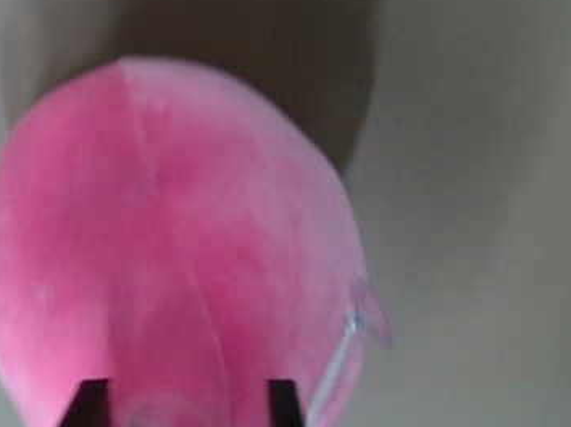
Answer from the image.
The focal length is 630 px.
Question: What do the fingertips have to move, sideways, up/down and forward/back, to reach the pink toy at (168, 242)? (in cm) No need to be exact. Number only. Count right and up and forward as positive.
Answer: [-1, 4, 2]

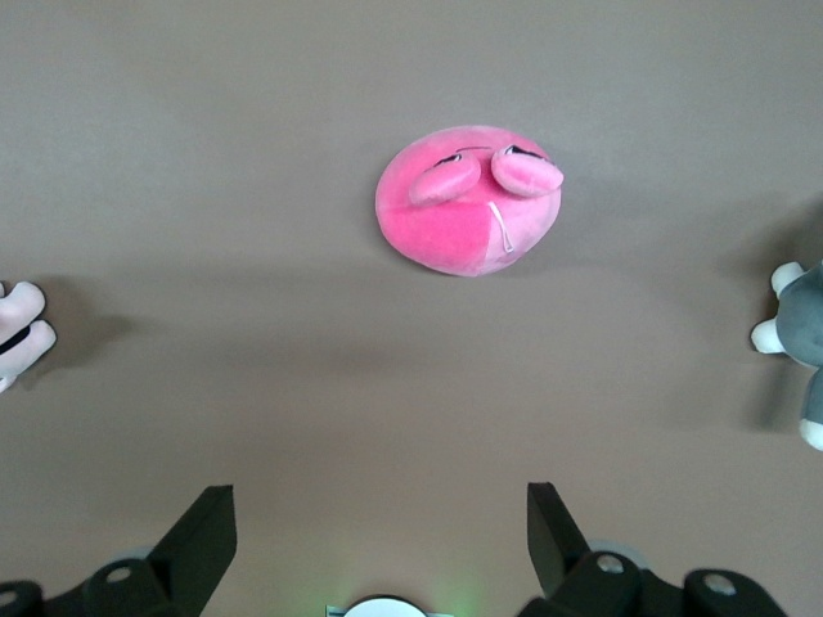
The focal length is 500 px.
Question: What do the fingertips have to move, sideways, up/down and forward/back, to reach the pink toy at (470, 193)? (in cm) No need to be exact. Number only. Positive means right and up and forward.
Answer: [6, 13, 29]

